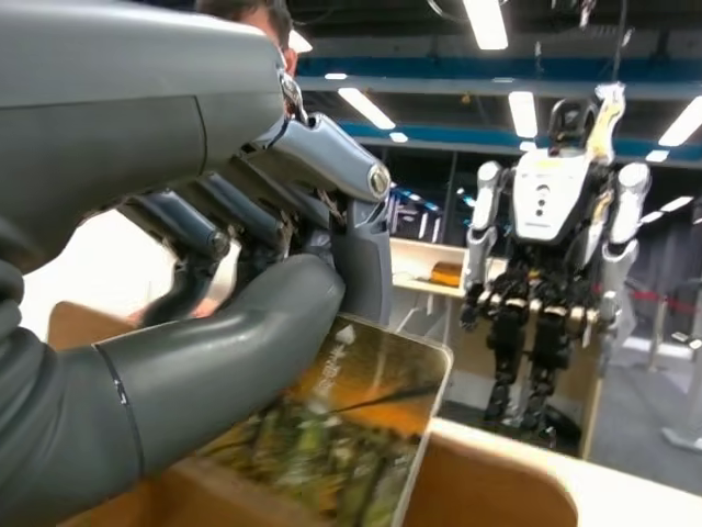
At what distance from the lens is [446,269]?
2.97m

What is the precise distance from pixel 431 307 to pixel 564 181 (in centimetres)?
124.2

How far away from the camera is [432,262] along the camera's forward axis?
3.02 meters

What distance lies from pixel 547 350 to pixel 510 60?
118.77 inches

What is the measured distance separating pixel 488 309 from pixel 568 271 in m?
0.38

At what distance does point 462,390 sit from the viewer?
2923 mm

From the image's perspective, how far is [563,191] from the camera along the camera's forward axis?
1.79 metres

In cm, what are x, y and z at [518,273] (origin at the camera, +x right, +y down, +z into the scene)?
(69.3, 4.4, 197.6)

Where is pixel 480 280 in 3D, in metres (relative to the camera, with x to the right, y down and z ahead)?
(0.581, 0.076, 2.132)

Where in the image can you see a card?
[341,440]

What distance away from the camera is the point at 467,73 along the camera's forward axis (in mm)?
4154

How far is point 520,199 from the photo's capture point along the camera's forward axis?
1894mm

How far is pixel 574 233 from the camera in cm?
182.8

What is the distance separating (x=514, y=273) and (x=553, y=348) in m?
0.33

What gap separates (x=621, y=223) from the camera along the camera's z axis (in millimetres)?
1700
